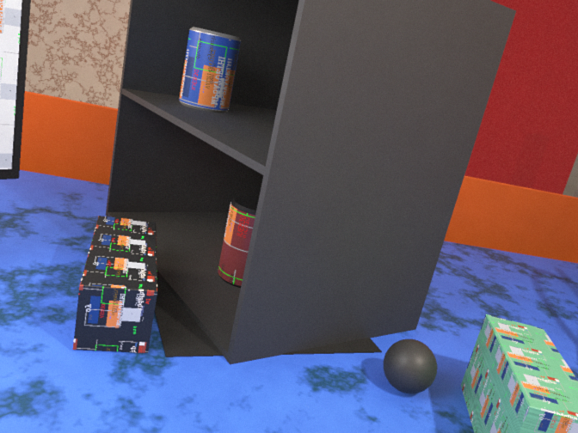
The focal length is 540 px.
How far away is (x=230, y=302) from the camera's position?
0.668 meters

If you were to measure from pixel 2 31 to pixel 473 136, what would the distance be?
52.2 cm

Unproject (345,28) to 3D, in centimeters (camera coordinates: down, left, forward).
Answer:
(-17.0, -5.1, 48.5)

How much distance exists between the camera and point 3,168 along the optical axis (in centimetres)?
56.9

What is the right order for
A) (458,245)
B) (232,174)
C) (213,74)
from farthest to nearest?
(458,245)
(232,174)
(213,74)

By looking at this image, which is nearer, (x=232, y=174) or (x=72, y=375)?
(x=72, y=375)

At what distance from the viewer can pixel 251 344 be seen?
56.3 centimetres

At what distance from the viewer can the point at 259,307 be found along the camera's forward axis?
550mm

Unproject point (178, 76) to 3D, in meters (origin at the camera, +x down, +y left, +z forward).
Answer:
(-0.225, 0.178, 0.865)

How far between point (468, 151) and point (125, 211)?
0.555 metres

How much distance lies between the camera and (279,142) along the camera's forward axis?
490 mm

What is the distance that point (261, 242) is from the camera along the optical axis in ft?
1.707

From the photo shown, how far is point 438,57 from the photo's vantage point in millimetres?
564

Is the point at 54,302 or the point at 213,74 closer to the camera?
the point at 54,302

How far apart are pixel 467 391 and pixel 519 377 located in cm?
12.8

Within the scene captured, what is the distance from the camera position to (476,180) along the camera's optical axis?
119.6cm

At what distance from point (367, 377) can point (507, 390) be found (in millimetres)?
158
